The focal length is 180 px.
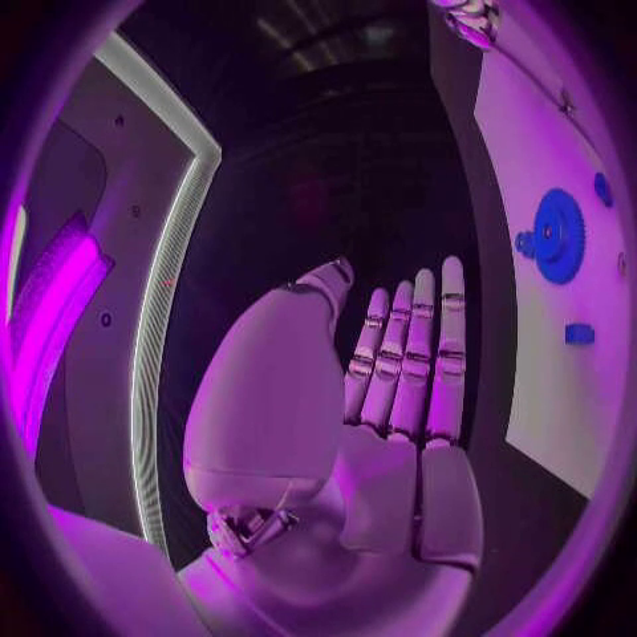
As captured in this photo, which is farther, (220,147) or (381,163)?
(220,147)

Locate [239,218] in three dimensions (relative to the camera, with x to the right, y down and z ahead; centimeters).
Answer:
(-47.0, -45.9, 90.5)

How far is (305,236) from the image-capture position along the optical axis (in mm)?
711

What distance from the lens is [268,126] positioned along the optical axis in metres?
1.126

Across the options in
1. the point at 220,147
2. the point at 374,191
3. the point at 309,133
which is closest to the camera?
the point at 374,191

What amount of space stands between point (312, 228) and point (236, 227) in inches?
19.05

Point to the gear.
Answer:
(559, 235)

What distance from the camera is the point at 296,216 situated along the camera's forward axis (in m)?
0.756

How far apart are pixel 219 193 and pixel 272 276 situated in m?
0.904

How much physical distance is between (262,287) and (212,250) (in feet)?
1.605

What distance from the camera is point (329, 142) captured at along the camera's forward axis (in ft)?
2.686

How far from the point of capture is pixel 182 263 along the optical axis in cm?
103.5

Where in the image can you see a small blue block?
[577,333]

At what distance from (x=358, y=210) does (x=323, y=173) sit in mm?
292

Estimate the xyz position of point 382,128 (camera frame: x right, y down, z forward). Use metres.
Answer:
(0.328, -0.821, 0.727)

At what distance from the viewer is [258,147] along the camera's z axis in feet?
3.522

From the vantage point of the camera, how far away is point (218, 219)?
3.250ft

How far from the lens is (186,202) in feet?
3.394

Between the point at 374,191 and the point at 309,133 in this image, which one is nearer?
the point at 374,191
